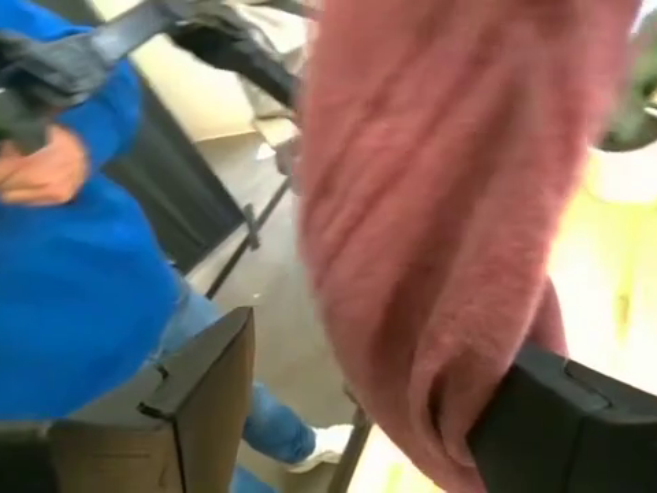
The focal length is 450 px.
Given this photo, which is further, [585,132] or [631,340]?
[631,340]

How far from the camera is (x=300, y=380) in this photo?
5.759ft

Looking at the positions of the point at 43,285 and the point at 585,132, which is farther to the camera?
the point at 43,285

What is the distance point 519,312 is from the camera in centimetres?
7.8

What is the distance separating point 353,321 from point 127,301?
681 millimetres

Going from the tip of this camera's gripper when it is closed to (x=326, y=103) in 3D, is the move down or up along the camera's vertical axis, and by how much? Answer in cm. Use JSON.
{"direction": "up", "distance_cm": 4.7}

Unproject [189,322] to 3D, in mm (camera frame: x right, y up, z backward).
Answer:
(-264, -144, -825)

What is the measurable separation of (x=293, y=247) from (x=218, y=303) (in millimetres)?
502

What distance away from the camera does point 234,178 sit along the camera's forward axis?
330.3 cm

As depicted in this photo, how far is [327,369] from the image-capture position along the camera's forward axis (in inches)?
68.58

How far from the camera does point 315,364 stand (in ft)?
5.833

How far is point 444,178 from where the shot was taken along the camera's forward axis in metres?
0.081

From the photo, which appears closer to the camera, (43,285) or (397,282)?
(397,282)

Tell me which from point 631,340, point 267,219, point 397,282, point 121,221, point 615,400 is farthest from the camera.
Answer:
point 267,219

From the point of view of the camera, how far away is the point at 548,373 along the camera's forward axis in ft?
0.236

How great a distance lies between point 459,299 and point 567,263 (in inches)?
21.24

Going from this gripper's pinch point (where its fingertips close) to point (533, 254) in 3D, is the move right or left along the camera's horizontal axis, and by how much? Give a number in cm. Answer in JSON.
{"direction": "right", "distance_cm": 2.9}

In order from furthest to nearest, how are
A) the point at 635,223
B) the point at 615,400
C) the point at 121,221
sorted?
the point at 121,221
the point at 635,223
the point at 615,400

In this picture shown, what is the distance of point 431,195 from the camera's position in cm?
8.2

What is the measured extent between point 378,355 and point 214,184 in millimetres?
2629

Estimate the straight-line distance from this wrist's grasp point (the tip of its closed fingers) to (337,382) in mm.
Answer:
1645

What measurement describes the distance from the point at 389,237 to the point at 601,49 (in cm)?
4.6

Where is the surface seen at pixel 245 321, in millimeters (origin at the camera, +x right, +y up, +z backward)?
(-17, -16, -92)

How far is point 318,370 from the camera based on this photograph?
5.757 ft

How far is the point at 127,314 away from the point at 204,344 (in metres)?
0.678

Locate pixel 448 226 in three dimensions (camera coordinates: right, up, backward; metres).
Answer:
(0.022, 0.004, -0.082)

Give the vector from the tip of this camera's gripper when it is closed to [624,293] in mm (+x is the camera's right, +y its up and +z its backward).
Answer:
(317, -33, -384)
